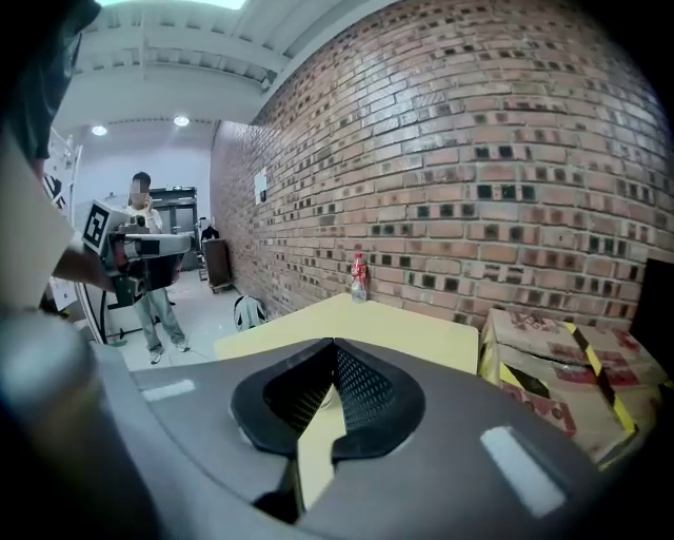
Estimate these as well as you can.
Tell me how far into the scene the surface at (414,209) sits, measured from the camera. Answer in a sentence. It's 494 mm away.
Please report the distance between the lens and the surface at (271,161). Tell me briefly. Somewhere near 1100 mm.
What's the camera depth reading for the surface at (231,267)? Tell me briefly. Roughly 2692 mm from the viewpoint.
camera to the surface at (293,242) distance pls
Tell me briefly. 1025 mm from the camera.
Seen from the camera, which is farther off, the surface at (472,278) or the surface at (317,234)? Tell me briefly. Looks like the surface at (317,234).
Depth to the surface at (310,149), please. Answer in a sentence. It's roughly 779 mm from the lens.
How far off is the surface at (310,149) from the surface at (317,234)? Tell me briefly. 499 mm or so.
